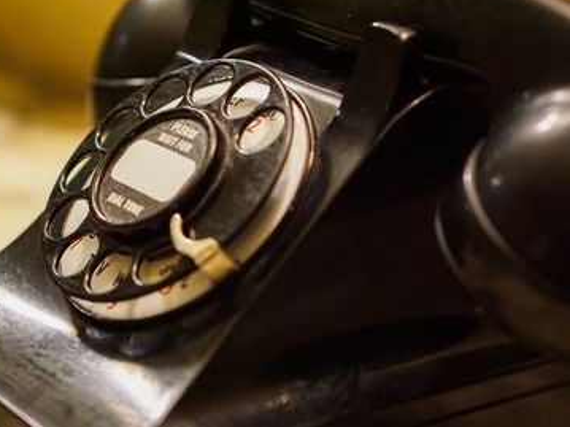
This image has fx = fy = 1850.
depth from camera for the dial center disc 49.3 cm
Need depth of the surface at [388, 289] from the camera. 47.0 cm
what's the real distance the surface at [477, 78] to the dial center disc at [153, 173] 8.8 cm
